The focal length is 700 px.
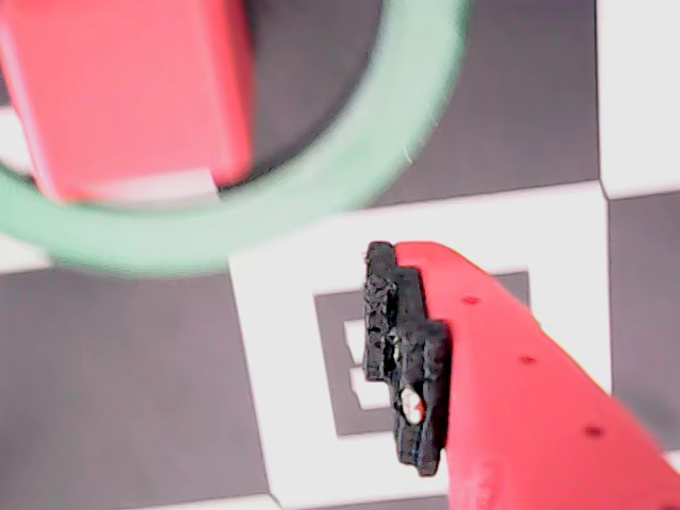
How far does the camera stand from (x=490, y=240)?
113mm

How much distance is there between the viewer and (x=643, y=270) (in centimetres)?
11.5

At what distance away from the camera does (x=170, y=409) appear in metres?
0.123

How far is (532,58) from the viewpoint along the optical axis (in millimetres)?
98

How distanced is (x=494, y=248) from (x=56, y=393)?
8.1 centimetres

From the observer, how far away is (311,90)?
10.0cm

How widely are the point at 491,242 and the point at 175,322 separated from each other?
0.178 ft

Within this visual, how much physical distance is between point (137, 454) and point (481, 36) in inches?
3.76

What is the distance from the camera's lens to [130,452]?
0.128 metres

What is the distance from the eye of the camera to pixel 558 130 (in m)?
0.103

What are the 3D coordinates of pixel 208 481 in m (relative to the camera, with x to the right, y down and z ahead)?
(-0.030, 0.044, 0.130)

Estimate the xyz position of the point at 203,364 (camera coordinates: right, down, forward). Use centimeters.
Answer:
(-2.8, 2.0, 12.0)

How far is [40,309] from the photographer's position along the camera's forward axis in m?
0.114

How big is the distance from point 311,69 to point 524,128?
32 millimetres

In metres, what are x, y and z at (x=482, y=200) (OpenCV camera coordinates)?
(0.019, -0.008, 0.110)

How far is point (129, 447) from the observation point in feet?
0.417

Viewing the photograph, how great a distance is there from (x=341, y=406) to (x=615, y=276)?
53 mm
